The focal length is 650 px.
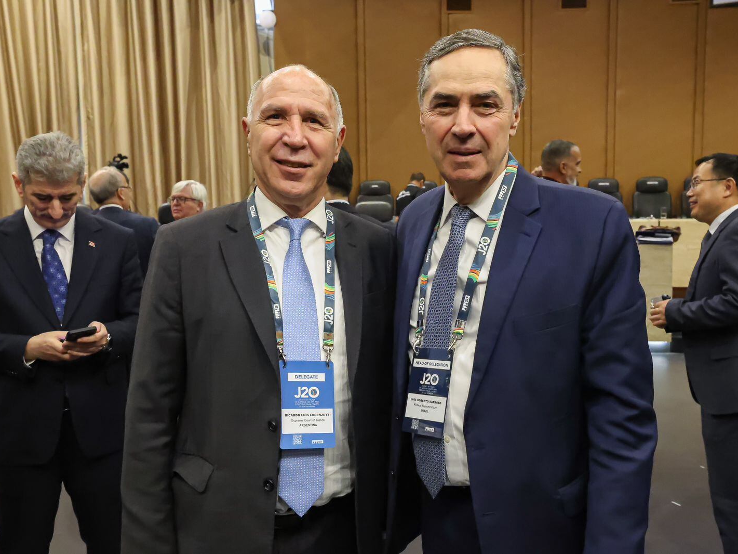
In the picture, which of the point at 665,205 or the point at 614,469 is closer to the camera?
the point at 614,469

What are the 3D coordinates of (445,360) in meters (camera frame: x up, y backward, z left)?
(-0.18, -1.44, -0.17)

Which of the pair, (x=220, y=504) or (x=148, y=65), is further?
(x=148, y=65)

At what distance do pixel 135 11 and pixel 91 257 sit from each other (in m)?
7.16

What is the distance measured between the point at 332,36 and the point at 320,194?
946 centimetres

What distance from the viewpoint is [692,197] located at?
312 centimetres

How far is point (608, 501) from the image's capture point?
1.33 metres

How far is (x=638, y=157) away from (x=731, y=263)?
8601 millimetres

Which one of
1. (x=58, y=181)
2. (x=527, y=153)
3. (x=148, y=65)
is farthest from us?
(x=527, y=153)

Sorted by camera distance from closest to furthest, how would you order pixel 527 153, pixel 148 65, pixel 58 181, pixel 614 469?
pixel 614 469 → pixel 58 181 → pixel 148 65 → pixel 527 153

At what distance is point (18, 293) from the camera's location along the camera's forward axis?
231 centimetres

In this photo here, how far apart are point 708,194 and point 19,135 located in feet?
24.4

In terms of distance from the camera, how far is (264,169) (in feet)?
5.05

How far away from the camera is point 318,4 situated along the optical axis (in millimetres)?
10271

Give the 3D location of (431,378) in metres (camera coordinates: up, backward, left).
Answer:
(-0.22, -1.45, -0.14)

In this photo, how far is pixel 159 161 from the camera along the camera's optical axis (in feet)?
29.0

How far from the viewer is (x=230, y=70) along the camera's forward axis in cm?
932

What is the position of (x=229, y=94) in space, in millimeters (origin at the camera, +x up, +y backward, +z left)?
(2590, -9337, 1980)

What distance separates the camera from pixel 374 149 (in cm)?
1067

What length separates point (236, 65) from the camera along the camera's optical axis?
9507 millimetres

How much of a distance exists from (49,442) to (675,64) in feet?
35.9

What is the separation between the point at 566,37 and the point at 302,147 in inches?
401

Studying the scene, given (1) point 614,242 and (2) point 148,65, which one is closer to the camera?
(1) point 614,242
